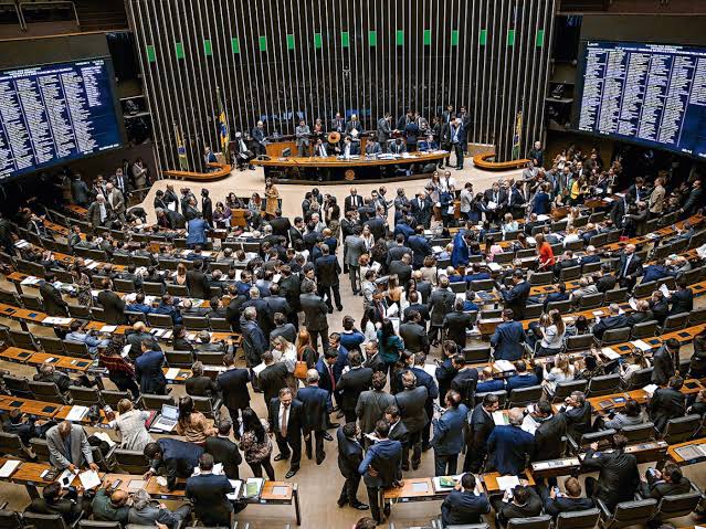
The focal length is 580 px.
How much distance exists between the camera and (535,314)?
9.09m

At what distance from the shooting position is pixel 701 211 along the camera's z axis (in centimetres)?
1224

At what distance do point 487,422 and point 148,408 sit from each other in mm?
4268

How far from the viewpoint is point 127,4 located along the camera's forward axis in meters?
16.6

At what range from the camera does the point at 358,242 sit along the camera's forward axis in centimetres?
1029

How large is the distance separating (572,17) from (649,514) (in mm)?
14639

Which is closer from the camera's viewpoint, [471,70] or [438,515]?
[438,515]

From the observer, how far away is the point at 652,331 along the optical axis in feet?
27.4

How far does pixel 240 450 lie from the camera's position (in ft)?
22.1

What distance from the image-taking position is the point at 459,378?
21.8 ft

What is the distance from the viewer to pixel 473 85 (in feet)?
63.1

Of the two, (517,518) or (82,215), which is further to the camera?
(82,215)

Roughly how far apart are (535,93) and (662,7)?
4522 millimetres

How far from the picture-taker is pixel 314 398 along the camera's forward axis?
6.45 metres

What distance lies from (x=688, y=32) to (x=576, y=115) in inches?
135

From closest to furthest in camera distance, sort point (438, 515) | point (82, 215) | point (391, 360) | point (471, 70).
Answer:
point (438, 515) < point (391, 360) < point (82, 215) < point (471, 70)

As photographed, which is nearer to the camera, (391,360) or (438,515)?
(438,515)

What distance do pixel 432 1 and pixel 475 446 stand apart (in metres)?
16.4

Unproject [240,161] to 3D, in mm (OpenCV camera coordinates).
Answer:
(-3623, -3303, 18578)

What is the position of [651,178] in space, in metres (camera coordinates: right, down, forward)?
(7.69, -2.22, 14.89)

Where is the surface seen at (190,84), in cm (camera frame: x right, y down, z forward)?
(-517, -574, 1841)

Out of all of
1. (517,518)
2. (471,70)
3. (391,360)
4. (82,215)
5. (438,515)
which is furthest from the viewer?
(471,70)

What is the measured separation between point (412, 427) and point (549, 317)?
265cm
